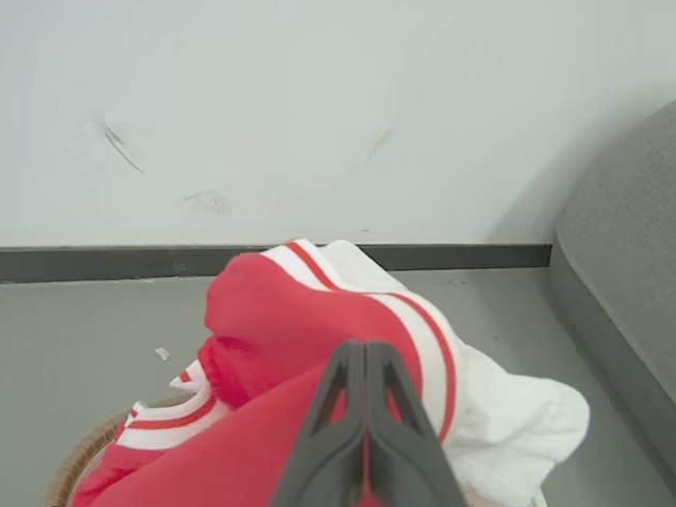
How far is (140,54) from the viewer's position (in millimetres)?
435

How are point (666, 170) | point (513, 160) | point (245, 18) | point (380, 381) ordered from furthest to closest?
point (513, 160), point (666, 170), point (245, 18), point (380, 381)

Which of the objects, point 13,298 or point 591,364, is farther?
point 591,364

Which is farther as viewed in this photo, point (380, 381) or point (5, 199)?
point (5, 199)

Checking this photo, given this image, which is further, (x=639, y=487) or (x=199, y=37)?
(x=639, y=487)

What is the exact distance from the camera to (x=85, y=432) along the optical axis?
0.46 m

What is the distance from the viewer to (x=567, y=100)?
1.870 ft

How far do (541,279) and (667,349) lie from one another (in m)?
0.28

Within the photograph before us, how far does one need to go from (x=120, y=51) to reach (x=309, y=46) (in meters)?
0.15

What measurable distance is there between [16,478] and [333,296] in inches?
16.83

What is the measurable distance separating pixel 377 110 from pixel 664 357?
0.39 m

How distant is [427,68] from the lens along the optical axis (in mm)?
505

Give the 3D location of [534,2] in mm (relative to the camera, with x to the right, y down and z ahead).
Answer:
(183, -234, 478)

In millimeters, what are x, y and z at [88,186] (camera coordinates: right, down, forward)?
(-236, -63, 508)

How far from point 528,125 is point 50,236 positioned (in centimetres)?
52.6

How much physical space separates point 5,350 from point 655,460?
71.2 cm

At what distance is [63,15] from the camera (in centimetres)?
40.2

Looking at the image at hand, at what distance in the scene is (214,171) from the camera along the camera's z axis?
0.53m

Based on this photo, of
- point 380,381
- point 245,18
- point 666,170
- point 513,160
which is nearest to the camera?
point 380,381

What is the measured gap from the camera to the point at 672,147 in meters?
0.50

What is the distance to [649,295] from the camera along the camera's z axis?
20.09 inches

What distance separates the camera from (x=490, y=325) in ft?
2.21

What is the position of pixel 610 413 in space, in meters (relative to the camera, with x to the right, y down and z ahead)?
(0.338, 0.199, 0.605)
